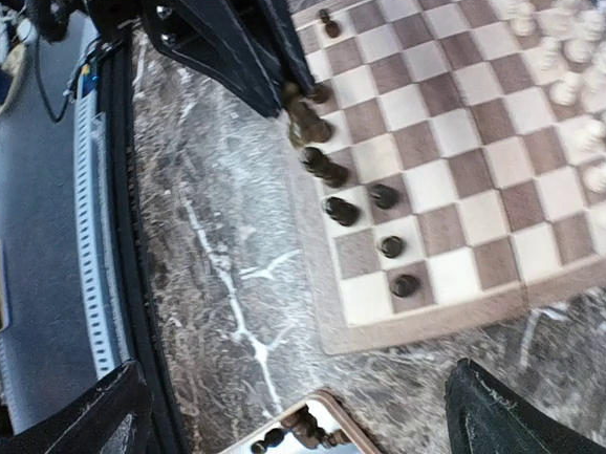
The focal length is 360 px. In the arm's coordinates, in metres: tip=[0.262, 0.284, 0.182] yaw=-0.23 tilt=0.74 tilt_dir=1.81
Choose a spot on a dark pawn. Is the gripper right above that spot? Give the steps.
Dark pawn: at (405, 285)
Going straight down, the gripper lands at: (382, 320)
Offset right in the image ≈ 0.016 m
Offset up in the image ≈ 0.023 m
Image right, in the arm's axes = (cos(yaw), sin(yaw)) = (cos(-0.23), sin(-0.23)) = (0.974, -0.228)
Image up, in the arm's axes = (-sin(yaw), cos(yaw)) = (0.228, 0.974)
Move = offset right * image right + offset up * image up = 0.016 * (0.974, -0.228) + 0.023 * (0.228, 0.974) = (0.021, 0.019) m
Target = tip + move = (0.262, 0.284) + (0.021, 0.019) = (0.283, 0.303) m
Length of the move = sqrt(0.021^2 + 0.019^2) = 0.028 m
Lined up (within 0.02 m)? 0.028 >= 0.02, so no
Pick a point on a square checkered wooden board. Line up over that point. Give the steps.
Square checkered wooden board: at (442, 112)
Going straight down, the gripper lands at: (382, 320)
Offset right in the image ≈ 0.052 m
Offset up in the image ≈ 0.139 m
Image right, in the arm's axes = (cos(yaw), sin(yaw)) = (cos(-0.23), sin(-0.23)) = (0.974, -0.228)
Image up, in the arm's axes = (-sin(yaw), cos(yaw)) = (0.228, 0.974)
Move = offset right * image right + offset up * image up = 0.052 * (0.974, -0.228) + 0.139 * (0.228, 0.974) = (0.082, 0.124) m
Target = tip + move = (0.262, 0.284) + (0.082, 0.124) = (0.344, 0.408) m
Length of the move = sqrt(0.082^2 + 0.124^2) = 0.149 m
Lined up before the move (within 0.02 m)? 0.149 >= 0.02, so no
